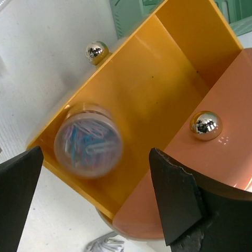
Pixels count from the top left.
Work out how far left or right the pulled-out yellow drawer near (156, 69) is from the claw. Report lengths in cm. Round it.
7 to the right

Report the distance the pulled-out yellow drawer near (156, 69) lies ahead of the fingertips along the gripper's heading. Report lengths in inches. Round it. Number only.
6

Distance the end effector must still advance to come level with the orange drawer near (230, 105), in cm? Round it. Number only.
4

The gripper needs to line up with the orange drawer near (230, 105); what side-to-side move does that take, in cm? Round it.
11 to the right

